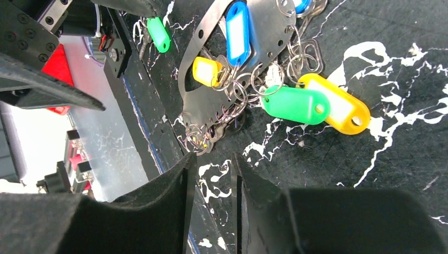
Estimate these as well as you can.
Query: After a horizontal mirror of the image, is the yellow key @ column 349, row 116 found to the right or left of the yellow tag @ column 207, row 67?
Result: left
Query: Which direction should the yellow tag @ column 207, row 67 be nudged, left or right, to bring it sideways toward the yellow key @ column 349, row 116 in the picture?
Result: right
